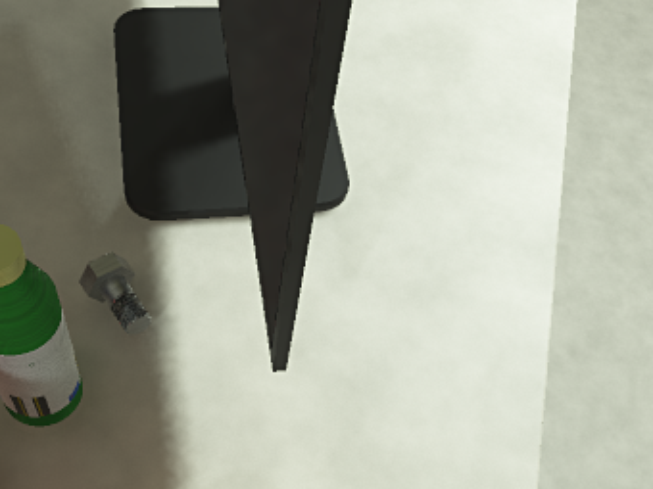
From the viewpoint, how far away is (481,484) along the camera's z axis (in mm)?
544

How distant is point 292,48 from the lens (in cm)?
35.4

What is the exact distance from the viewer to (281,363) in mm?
487

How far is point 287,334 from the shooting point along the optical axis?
0.46m
